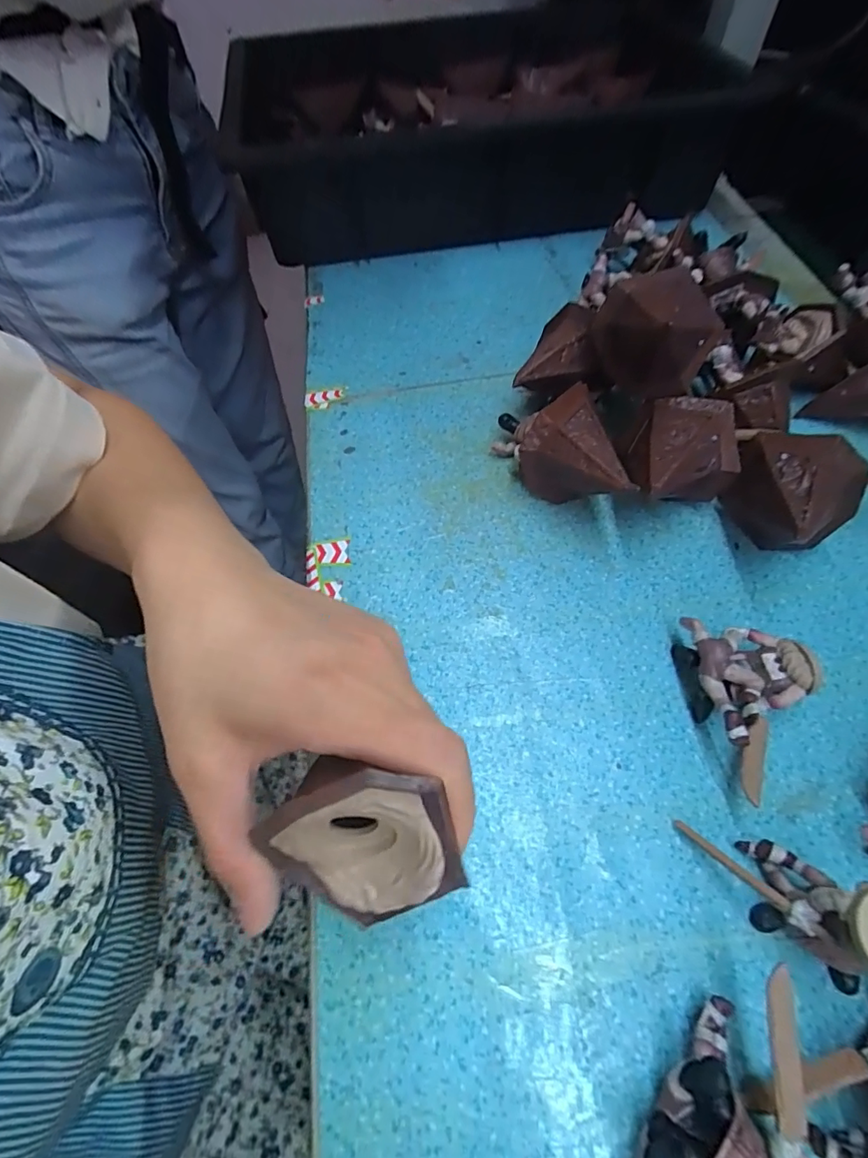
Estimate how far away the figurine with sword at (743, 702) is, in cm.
24.2
